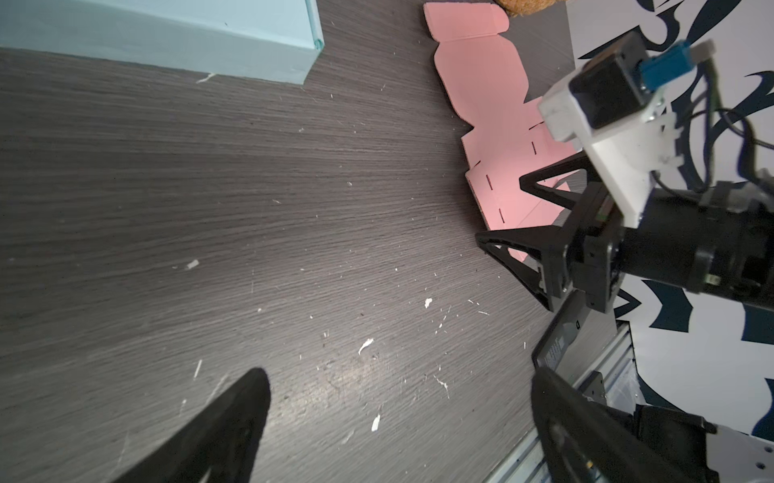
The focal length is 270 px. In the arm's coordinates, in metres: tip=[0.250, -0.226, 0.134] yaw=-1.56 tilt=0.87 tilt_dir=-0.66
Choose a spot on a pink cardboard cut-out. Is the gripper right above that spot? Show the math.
Pink cardboard cut-out: pixel (509, 143)
Going straight down, the gripper lands at: (290, 334)
Offset right in the image ≈ 0.290 m
Offset up in the image ≈ 0.218 m
Image right, in the arm's axes = (cos(yaw), sin(yaw)) = (cos(-1.56), sin(-1.56)) = (0.011, -1.000)
Image up, in the arm's axes = (-sin(yaw), cos(yaw)) = (1.000, 0.011)
Move = offset right * image right + offset up * image up = 0.290 * (0.011, -1.000) + 0.218 * (1.000, 0.011) = (0.221, -0.288) m
New position = tip + move = (0.250, -0.226) + (0.221, -0.288) = (0.471, -0.514) m
Length of the move = sqrt(0.221^2 + (-0.288)^2) = 0.363 m
Lined up (within 0.02 m)? 0.363 >= 0.02, so no
